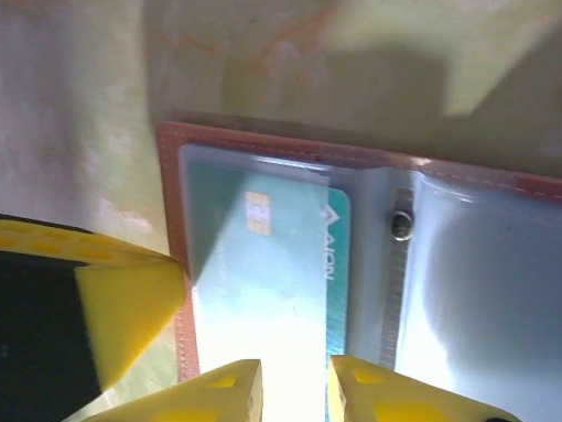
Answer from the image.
[INFO] the point at (x=127, y=3) depth (from camera): 0.13 metres.
[INFO] spatial distance the teal credit card at (x=263, y=264) to the point at (x=7, y=368): 0.07 metres.
[INFO] distance camera to the point at (x=61, y=361): 0.11 metres.
